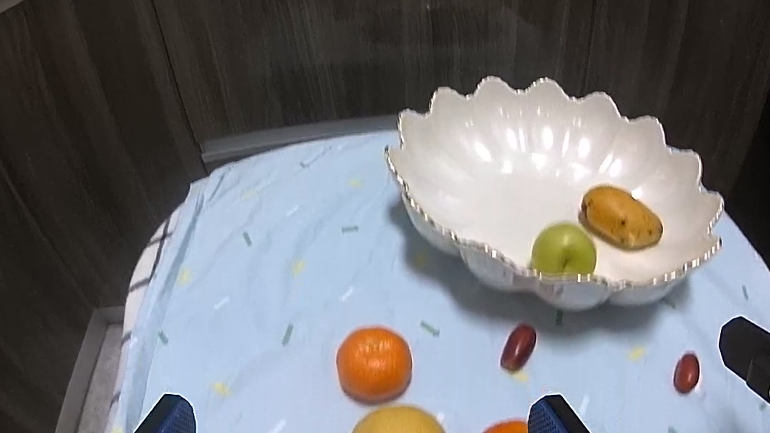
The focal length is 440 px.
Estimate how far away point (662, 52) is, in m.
0.508
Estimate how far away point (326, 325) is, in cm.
30.8
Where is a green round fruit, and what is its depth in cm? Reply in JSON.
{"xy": [565, 250], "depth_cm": 27.7}
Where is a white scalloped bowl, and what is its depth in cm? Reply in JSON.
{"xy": [501, 162], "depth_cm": 41.1}
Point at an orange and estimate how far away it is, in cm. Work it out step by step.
Position in the image: (372, 361)
Opposite edges: (336, 365), (412, 365)
Size in the image = 412 - 336 = 76 px
Actual size ≈ 4.4 cm
Distance from the camera = focal length · actual size / size in the image = 440 · 4.4 / 76 = 25.5 cm
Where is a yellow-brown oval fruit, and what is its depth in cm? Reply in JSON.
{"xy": [613, 214], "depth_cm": 31.1}
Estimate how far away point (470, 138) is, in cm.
40.9
